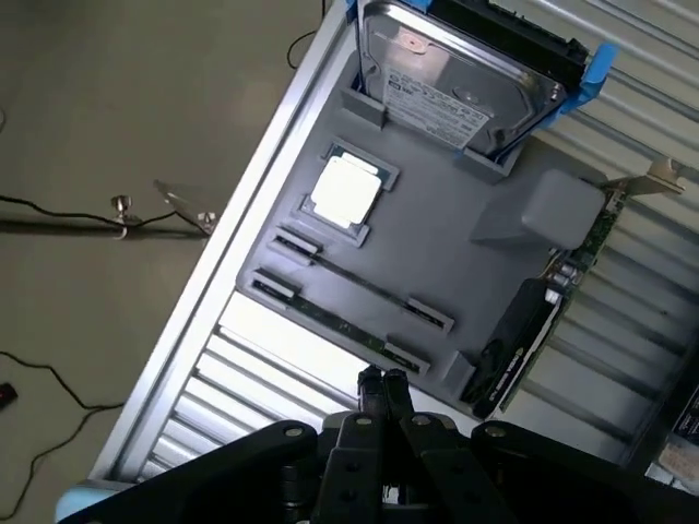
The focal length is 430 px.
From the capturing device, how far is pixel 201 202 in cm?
120.0

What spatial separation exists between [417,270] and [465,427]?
0.419ft

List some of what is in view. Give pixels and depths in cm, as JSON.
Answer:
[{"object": "ram", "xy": [333, 321], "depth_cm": 31.3}, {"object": "tray", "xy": [437, 246], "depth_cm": 32.1}]

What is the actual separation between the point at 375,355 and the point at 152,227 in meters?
0.43

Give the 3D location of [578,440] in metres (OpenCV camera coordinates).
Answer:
(0.178, 0.134, 0.329)

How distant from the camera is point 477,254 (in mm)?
319

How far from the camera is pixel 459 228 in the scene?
12.57 inches

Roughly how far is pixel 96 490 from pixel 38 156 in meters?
1.27

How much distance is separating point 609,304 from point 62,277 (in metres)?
1.36

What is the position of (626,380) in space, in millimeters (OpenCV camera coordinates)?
(213, 87, 326)

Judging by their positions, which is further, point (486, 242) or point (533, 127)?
point (486, 242)

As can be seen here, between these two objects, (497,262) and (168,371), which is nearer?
(497,262)

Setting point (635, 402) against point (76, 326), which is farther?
point (76, 326)

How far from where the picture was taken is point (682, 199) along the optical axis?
1.042 ft

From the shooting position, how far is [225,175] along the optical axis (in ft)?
3.92

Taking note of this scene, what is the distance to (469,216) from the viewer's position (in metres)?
0.32

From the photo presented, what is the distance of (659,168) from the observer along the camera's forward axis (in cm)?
20.0

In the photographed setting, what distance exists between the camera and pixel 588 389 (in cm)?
32.8
